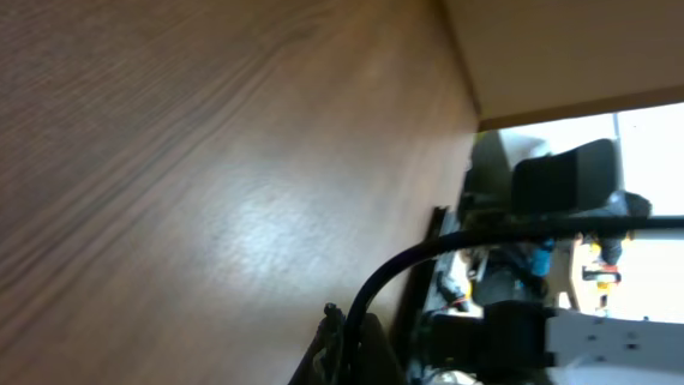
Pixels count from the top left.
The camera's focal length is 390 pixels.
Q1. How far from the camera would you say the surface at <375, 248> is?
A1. about 44.1 cm

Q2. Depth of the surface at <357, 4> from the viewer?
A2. about 46.3 cm

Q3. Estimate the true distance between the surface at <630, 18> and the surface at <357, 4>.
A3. about 48.3 cm

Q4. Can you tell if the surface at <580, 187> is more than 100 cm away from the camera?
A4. yes

